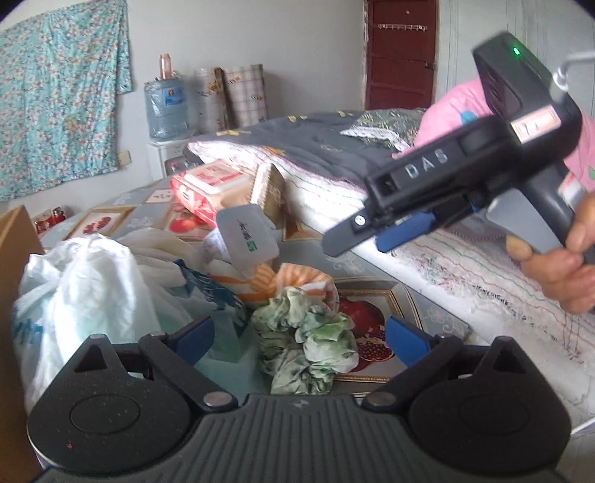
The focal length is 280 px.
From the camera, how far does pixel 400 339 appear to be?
11.7cm

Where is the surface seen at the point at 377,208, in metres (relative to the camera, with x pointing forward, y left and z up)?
(0.133, -0.038, 0.023)

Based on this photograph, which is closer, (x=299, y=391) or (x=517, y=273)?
(x=299, y=391)

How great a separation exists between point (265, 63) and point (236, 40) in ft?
1.00

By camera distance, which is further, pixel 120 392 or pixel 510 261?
pixel 510 261

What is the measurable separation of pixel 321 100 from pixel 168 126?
1442mm

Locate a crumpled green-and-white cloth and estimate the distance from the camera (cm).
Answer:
(308,345), 17.9 cm

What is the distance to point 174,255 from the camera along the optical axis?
21.7 cm

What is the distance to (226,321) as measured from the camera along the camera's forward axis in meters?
0.19

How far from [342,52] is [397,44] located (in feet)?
1.83

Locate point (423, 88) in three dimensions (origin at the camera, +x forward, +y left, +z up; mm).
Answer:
(2077, -1145, 1556)

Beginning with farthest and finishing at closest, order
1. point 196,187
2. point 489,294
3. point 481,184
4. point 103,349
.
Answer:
1. point 196,187
2. point 489,294
3. point 481,184
4. point 103,349

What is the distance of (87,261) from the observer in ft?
0.49

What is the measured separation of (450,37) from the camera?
1.61 meters

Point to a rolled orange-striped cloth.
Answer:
(293, 284)

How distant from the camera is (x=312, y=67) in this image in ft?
6.57

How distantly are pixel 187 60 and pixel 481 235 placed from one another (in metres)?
1.90

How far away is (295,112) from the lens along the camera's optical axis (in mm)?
2122

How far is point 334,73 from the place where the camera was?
2176 millimetres
